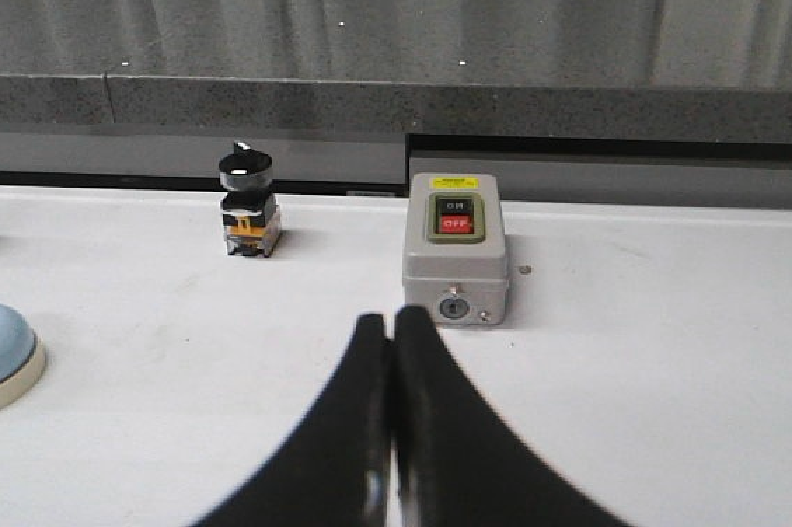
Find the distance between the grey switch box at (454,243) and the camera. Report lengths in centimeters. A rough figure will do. 39
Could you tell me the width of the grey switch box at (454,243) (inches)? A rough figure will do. 2
